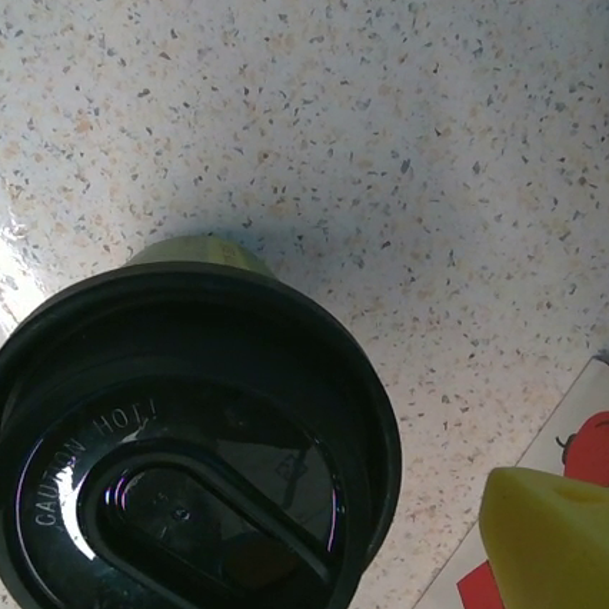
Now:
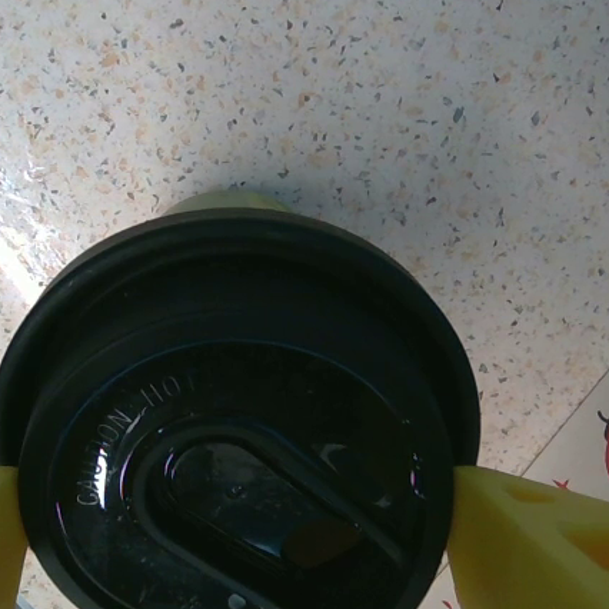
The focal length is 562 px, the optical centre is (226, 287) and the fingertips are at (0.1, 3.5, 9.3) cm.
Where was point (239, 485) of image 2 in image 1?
[183, 508]
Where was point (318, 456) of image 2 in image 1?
[250, 482]
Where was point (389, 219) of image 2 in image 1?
[348, 263]
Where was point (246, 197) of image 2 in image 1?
[208, 247]
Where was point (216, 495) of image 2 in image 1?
[162, 517]
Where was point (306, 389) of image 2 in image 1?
[238, 421]
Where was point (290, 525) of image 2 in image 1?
[231, 545]
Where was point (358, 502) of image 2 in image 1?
[288, 525]
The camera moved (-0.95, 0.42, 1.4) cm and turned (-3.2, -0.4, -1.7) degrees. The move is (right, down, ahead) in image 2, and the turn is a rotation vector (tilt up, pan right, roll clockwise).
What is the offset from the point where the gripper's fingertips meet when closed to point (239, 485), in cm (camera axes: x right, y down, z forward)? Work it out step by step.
In image 1: (183, 508)
Lens distortion: small
Corrected for the turn = (183, 508) rotated by (3.2, 0.4, 1.7) degrees = (182, 471)
Shift in x = 182 − 239 = -57 px
Pixels from centre = 182 − 226 = -44 px
Depth = (focal length × move right − pixels from centre × move ahead) ÷ shift = (562 × (-0.95) − (-44) × 1.4) ÷ (-57) = (-533.9 − (-61.6)) ÷ (-57) = -472.3 ÷ (-57) = 8.3 cm
Right of the camera = (x − centre x) × depth ÷ focal length = (239 − 226) × 8.3 ÷ 562 = 0.2 cm
Down from the camera = (y − centre y) × depth ÷ focal length = (485 − 287) × 8.3 ÷ 562 = 2.9 cm
From the fingertips = (right, down, depth) − fingertips = (0.2, 2.9, 8.3) − (0.1, 3.5, 9.3) = (0.1, -0.6, -1.0) cm
Between the fingers? yes
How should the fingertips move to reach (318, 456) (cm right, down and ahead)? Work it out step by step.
In image 1: (250, 482)
Lens distortion: small
Corrected for the turn = (250, 482) rotated by (3.2, 0.4, 1.7) degrees = (248, 448)
Shift in x = 248 − 318 = -70 px
Pixels from centre = 248 − 226 = 22 px
Depth = (focal length × move right − pixels from centre × move ahead) ÷ shift = (562 × (-0.95) − 22 × 1.4) ÷ (-70) = (-533.9 − 30.8) ÷ (-70) = -564.7 ÷ (-70) = 8.1 cm
Right of the camera = (x − centre x) × depth ÷ focal length = (318 − 226) × 8.1 ÷ 562 = 1.3 cm
Down from the camera = (y − centre y) × depth ÷ focal length = (456 − 287) × 8.1 ÷ 562 = 2.4 cm
From the fingertips = (right, down, depth) − fingertips = (1.3, 2.4, 8.1) − (0.1, 3.5, 9.3) = (1.2, -1.1, -1.2) cm
Between the fingers? maybe
